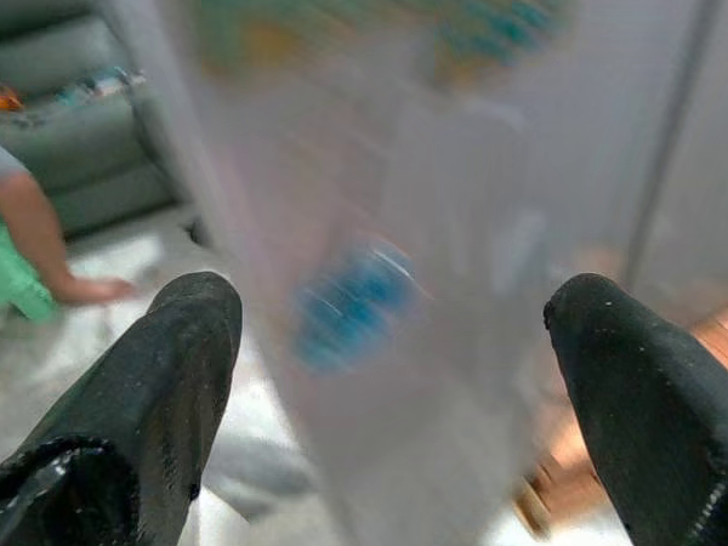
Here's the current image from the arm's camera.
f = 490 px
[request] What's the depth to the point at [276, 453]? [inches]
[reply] 35.6 in.
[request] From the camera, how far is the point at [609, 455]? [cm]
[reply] 7.7 cm.
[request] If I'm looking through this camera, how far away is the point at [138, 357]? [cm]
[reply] 6.6 cm.
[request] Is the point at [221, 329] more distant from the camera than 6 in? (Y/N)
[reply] N.
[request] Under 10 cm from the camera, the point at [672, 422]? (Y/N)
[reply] Y.
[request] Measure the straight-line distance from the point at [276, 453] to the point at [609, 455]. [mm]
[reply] 906 mm.
